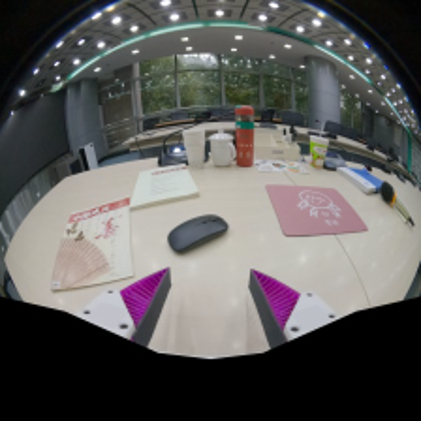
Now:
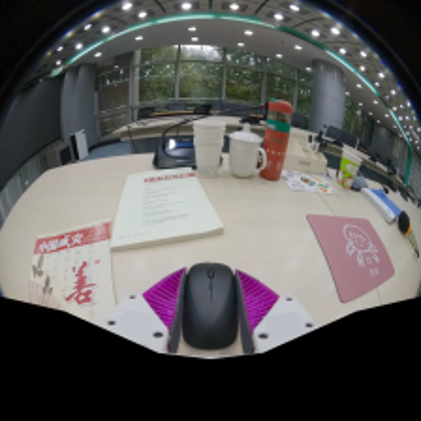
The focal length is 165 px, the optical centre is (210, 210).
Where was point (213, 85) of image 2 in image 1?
[214, 91]
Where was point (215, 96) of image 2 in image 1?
[216, 103]
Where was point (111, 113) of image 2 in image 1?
[117, 126]
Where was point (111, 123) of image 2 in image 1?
[117, 135]
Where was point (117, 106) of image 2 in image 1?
[121, 119]
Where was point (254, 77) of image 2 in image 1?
[253, 80]
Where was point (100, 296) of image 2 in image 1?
[120, 231]
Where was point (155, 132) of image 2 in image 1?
[160, 141]
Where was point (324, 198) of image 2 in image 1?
[289, 175]
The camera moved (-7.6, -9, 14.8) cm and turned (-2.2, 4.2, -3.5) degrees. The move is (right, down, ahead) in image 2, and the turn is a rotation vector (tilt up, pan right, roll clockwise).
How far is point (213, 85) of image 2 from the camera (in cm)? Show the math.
Match in image 1: (214, 91)
Lens distortion: too large to triangulate
Depth by eye ≈ 388.4 cm
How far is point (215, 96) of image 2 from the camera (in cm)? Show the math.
Match in image 1: (216, 103)
Lens distortion: too large to triangulate
Depth by eye ≈ 412.9 cm
